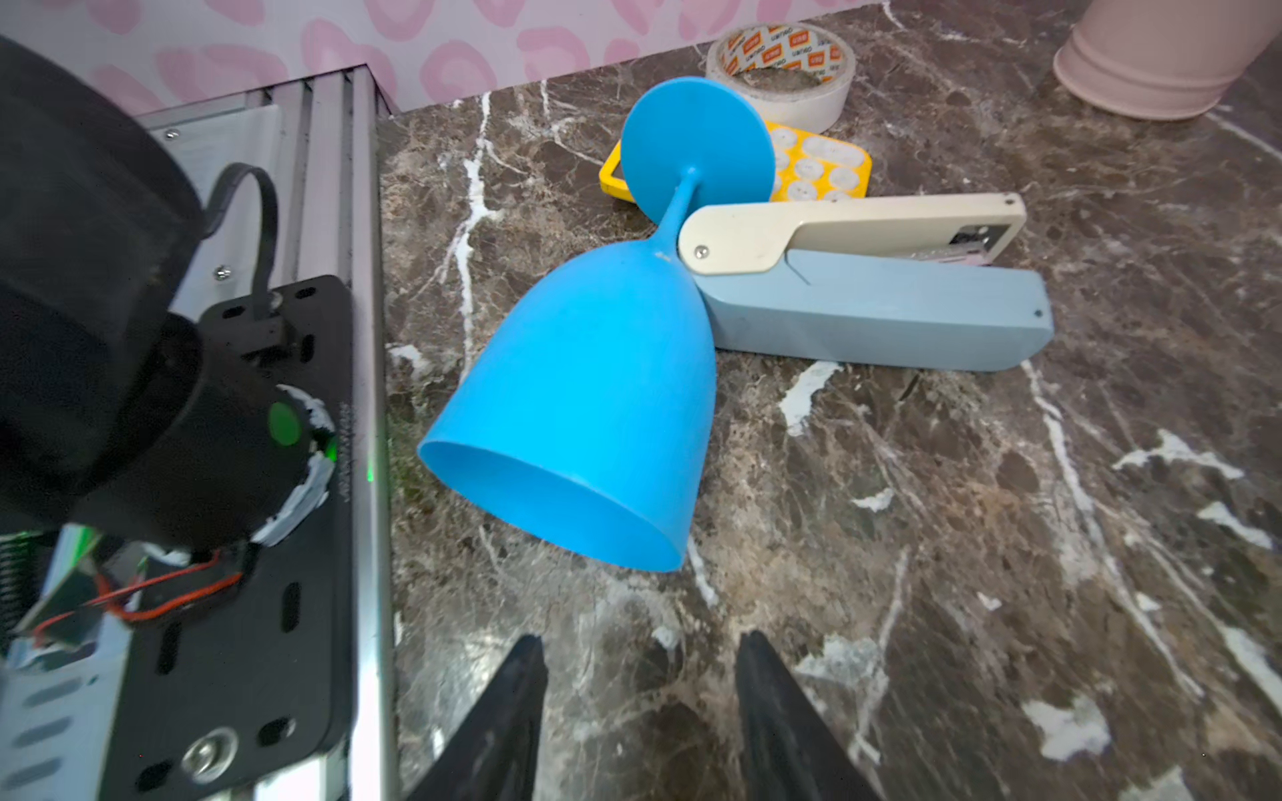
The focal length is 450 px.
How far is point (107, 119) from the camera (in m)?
0.099
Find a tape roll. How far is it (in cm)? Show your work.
Pixel: (808, 48)
Endpoints: (710, 51), (848, 89)
Apparent size = sqrt((848 - 710)^2 + (89 - 51)^2) = 143 px
Actual size ≈ 8.9 cm
Distance from the camera = focal length * actual size / apparent size = 450 * 8.9 / 143 = 28.0 cm
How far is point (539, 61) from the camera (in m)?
0.383
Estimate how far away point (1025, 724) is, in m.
0.141
